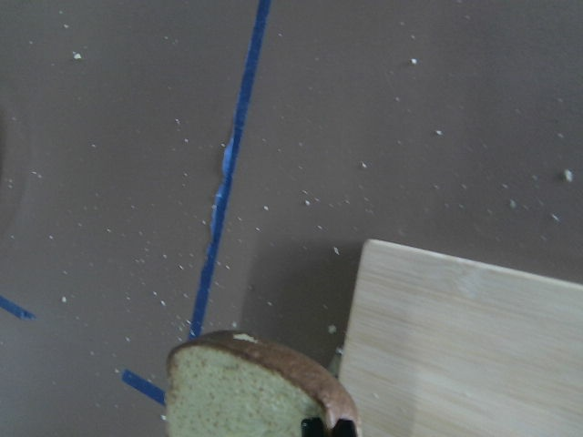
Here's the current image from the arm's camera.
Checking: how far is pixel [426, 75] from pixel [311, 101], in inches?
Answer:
2.8 inches.
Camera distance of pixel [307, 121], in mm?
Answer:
263 millimeters.
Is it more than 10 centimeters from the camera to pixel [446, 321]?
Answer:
Yes.
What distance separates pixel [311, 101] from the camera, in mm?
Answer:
263 millimeters.
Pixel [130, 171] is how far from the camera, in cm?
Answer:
33.4 centimeters.
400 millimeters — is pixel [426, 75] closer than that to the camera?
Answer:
Yes.
